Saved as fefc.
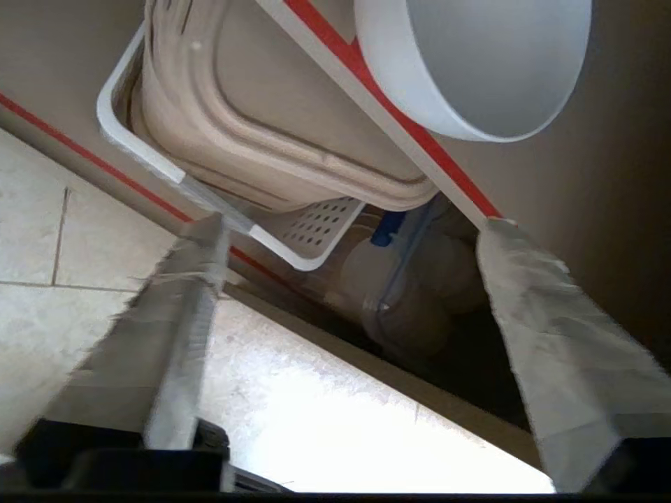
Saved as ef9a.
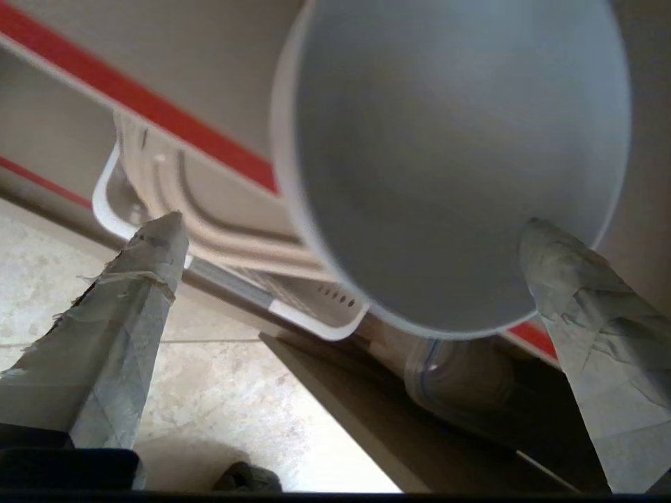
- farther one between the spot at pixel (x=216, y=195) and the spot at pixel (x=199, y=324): spot at pixel (x=199, y=324)
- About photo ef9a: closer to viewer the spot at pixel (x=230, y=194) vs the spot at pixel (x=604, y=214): spot at pixel (x=604, y=214)
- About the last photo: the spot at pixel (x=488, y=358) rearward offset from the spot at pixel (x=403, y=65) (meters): 0.350
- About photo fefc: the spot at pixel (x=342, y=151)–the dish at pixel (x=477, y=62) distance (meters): 0.124
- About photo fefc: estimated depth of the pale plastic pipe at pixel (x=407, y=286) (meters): 0.524
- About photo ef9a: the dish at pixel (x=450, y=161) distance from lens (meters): 0.160
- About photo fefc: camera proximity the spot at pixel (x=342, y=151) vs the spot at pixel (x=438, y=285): spot at pixel (x=342, y=151)
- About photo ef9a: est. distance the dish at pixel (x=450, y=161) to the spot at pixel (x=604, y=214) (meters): 0.050
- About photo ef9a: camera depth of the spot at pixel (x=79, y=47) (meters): 0.130
